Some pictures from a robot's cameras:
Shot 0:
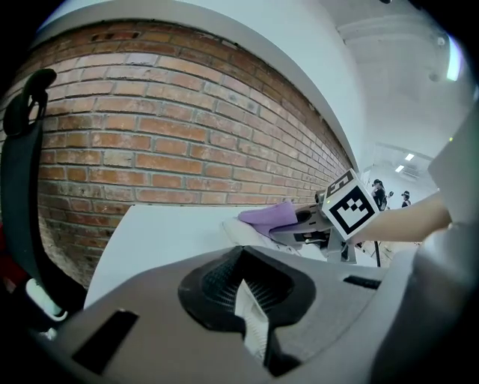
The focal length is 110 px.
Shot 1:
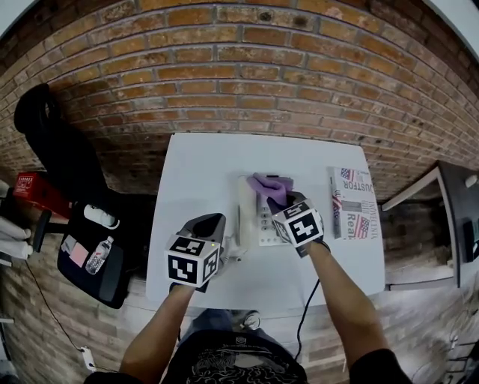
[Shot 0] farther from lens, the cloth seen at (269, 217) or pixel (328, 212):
cloth seen at (269, 217)
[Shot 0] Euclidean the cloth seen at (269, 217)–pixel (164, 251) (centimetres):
24
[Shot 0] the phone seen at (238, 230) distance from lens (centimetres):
22
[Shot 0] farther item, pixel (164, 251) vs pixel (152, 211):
pixel (152, 211)
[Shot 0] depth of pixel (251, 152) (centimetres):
49
